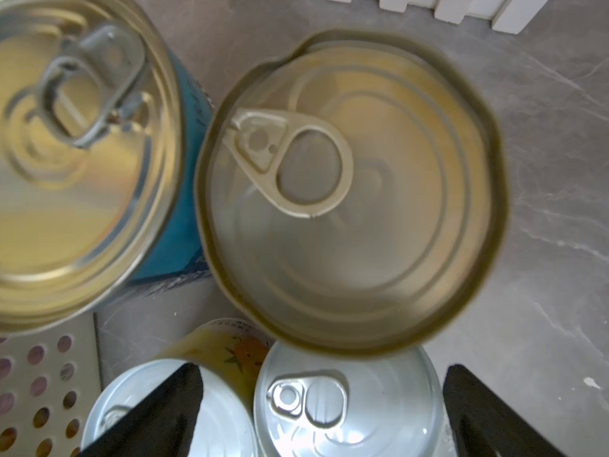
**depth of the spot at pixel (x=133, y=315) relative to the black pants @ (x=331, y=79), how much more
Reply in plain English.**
I'd need a view that shows the black pants, and this one doesn't.

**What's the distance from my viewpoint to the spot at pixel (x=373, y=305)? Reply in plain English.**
About 6.3 centimeters from the camera.

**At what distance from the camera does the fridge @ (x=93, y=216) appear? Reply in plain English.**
I can't answer that: there isn't a fridge in the photo.

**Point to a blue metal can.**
(x=48, y=157)

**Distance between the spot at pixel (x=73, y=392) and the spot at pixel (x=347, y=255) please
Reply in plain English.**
Roughly 18.5 centimeters.

